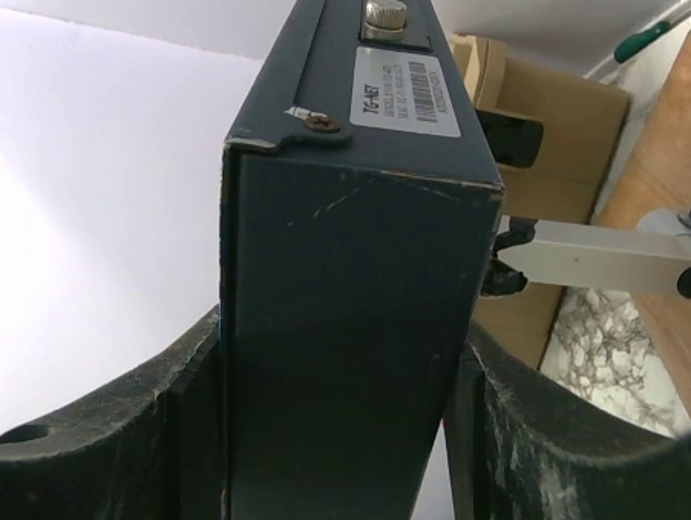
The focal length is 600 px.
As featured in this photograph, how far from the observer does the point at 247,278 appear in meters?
0.100

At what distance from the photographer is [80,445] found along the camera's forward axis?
70mm

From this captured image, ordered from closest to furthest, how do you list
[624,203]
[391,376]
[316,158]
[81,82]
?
[316,158], [391,376], [624,203], [81,82]

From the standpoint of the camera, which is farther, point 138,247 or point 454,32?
point 138,247

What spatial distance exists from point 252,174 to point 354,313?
0.100 feet

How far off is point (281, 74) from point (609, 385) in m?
0.564

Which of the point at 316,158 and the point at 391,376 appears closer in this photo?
the point at 316,158

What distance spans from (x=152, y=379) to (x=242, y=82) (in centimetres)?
95.4

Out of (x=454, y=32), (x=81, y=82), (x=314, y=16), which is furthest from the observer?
(x=81, y=82)

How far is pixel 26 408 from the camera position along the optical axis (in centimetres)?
97.5

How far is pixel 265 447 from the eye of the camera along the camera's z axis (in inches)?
4.91

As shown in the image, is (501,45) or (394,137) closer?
(394,137)

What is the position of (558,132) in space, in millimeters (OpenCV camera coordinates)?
(233, -139, 643)

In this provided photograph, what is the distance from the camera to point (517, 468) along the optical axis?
0.263 feet

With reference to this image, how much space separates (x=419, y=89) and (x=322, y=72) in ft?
0.065

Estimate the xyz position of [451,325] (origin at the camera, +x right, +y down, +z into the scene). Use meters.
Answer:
(0.019, 0.011, 0.105)

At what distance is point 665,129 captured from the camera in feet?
1.761

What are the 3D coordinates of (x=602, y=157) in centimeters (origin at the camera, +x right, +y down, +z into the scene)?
(28.8, -11.5, 65.5)

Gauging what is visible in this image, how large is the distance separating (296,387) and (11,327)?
1009mm

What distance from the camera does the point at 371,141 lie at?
97mm

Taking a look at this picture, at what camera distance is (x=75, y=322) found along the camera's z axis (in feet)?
3.206

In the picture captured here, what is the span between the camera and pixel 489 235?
9.4 centimetres

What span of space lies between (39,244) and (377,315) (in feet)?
3.286
